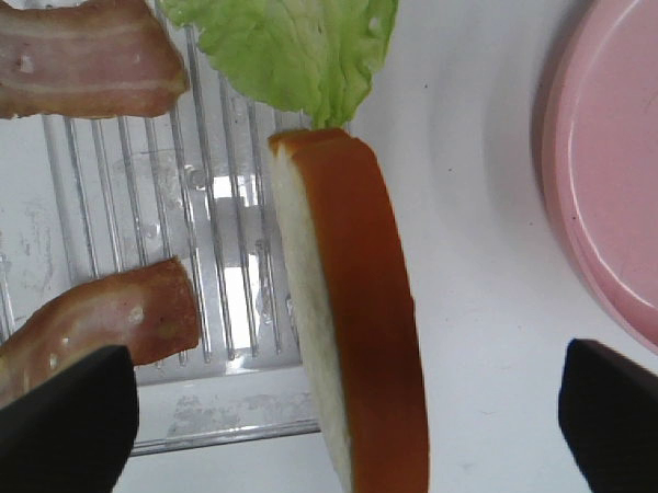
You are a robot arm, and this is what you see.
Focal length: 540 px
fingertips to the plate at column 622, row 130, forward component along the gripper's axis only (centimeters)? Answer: 14.7 centimeters
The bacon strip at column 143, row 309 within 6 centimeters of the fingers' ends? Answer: no
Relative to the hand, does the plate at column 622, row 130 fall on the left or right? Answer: right
